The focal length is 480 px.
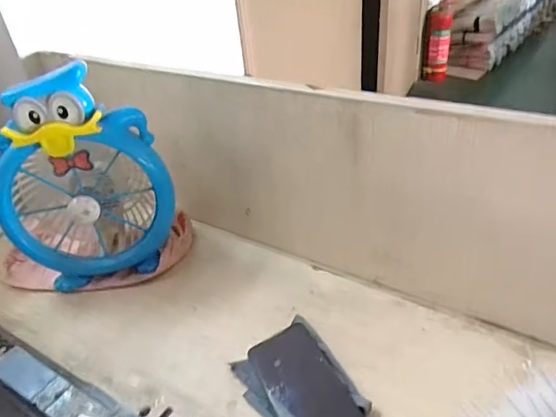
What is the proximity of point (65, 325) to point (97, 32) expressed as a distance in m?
0.700

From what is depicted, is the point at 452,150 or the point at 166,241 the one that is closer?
the point at 452,150

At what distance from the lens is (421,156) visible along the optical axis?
0.519m

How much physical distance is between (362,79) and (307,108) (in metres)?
1.918

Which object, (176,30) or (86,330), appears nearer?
(86,330)

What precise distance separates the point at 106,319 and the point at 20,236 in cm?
16.0

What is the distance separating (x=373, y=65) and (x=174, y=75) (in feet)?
5.924

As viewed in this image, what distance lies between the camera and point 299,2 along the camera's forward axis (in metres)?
2.205

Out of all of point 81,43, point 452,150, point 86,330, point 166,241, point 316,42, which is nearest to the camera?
point 452,150

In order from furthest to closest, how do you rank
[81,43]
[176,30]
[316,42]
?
[316,42]
[176,30]
[81,43]

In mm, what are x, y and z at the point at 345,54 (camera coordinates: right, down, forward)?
(343, -782, 2409)

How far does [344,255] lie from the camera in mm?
666

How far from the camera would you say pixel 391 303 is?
633 millimetres

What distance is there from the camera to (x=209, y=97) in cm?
65.2

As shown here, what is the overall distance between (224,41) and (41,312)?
1157mm

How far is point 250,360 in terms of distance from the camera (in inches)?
22.49

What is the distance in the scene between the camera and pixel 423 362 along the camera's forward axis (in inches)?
21.79

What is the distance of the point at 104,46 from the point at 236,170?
62.1cm

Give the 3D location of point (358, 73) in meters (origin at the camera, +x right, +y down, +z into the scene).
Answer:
(0.419, -0.699, 2.471)

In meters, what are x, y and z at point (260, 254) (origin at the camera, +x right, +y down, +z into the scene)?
(-0.026, 0.071, 0.732)

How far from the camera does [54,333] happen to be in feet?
2.159

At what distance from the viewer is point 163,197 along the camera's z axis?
678 millimetres
